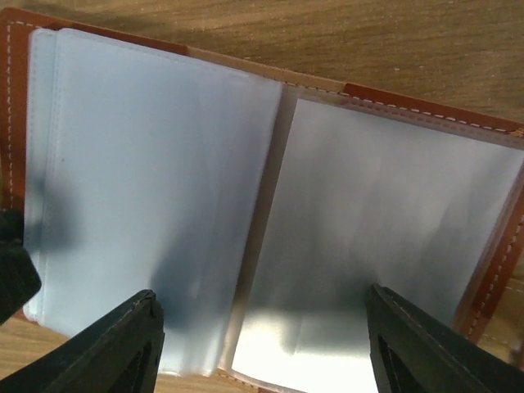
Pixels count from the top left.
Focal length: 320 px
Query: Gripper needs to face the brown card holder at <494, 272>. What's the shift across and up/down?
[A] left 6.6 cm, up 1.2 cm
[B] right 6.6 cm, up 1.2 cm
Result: [B] right 6.6 cm, up 1.2 cm
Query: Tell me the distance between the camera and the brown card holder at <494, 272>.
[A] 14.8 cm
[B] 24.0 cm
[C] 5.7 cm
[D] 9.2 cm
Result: [D] 9.2 cm
